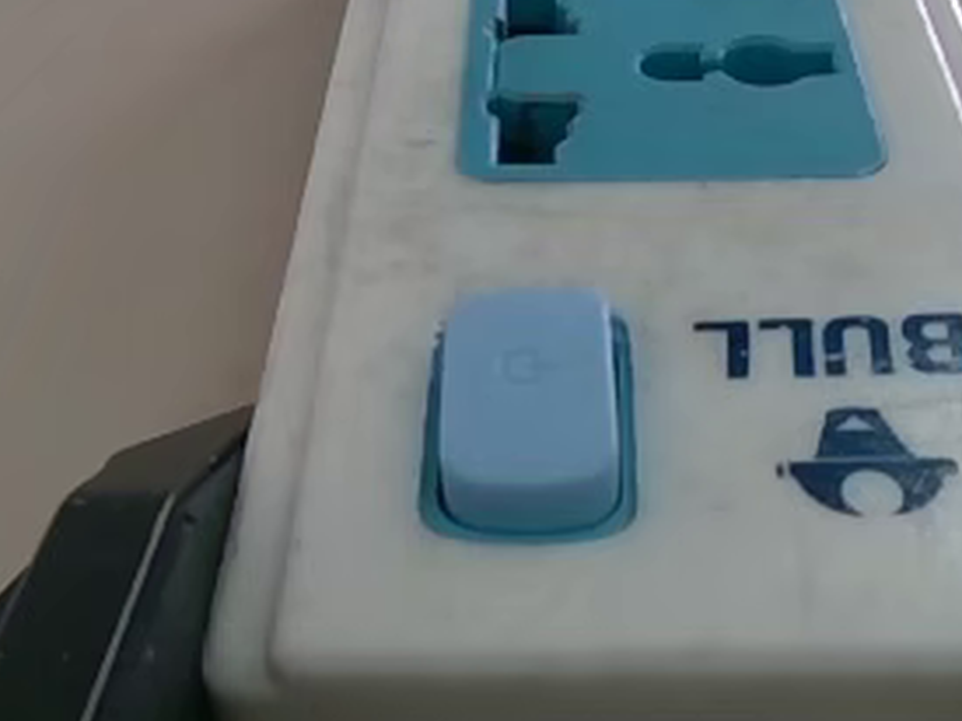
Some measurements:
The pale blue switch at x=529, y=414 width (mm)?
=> 12mm
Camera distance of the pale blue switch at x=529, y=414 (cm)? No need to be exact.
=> 8cm
